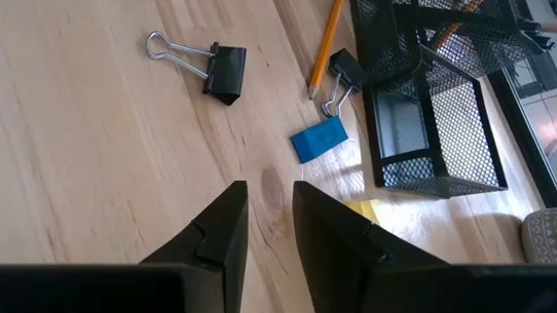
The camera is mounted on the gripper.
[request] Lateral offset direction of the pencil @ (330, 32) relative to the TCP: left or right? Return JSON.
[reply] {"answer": "right"}
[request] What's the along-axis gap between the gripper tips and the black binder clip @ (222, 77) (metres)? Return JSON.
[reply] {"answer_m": 0.092}
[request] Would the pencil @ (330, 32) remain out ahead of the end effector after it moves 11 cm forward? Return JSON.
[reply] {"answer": true}
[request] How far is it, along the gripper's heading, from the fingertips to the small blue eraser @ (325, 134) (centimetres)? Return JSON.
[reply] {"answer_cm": 11.8}
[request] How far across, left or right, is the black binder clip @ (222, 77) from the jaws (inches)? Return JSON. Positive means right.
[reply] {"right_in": -0.9}
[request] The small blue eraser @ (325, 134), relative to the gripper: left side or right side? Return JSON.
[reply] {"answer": "right"}
